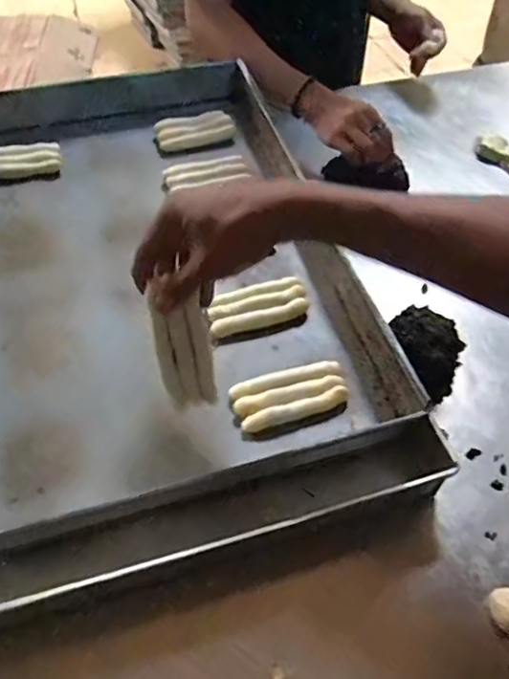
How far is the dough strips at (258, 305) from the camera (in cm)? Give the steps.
Opposite edges: (207, 319), (306, 296)
Real span ≈ 10.9 cm
Apparent span = √((306 − 207)² + (319 − 296)²) = 102 px
Focal length ≈ 540 px
Depth = focal length × real span / apparent span = 540 × 10.9 / 102 = 57.7 cm
